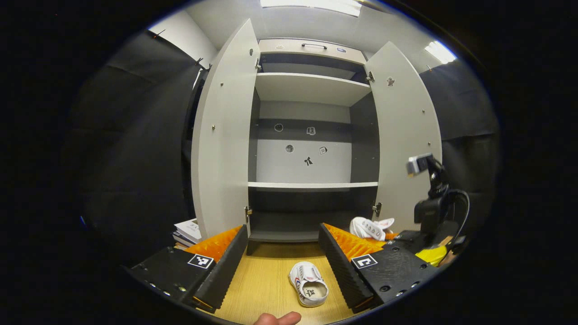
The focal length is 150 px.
The depth at the point at (211, 182) is 205 millimetres.
By my estimate, the point at (293, 173) is 701 millimetres from the camera.
By my estimate, the point at (396, 134) is 342 millimetres from the camera.
